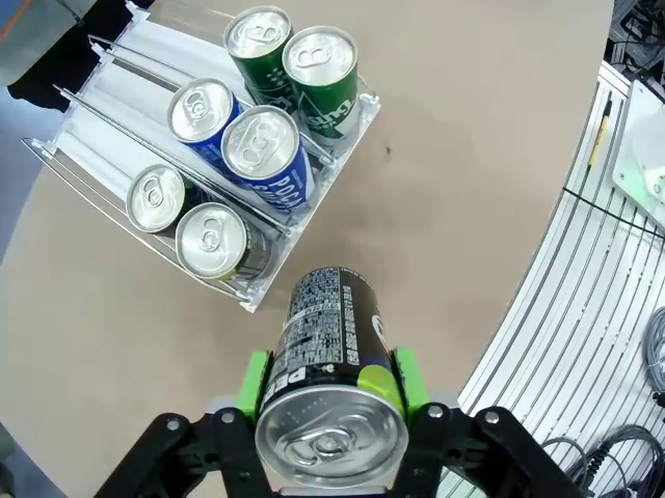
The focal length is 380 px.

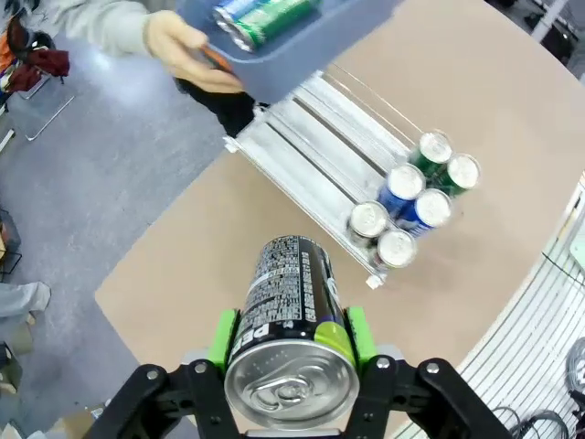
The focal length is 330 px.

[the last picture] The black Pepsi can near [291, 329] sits 107 millimetres from the camera.
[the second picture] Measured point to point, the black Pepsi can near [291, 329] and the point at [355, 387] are 32 millimetres apart.
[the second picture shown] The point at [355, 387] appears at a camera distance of 106 millimetres.
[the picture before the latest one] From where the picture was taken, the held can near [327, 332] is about 131 millimetres away.
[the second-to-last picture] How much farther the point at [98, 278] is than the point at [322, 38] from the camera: 142 millimetres.
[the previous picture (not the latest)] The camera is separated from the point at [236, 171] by 231 millimetres.
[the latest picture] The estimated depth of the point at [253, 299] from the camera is 136 millimetres.
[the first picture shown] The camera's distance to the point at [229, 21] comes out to 397 millimetres.
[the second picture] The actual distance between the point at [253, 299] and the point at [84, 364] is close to 1889 millimetres.
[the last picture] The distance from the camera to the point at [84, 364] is 1441 millimetres.
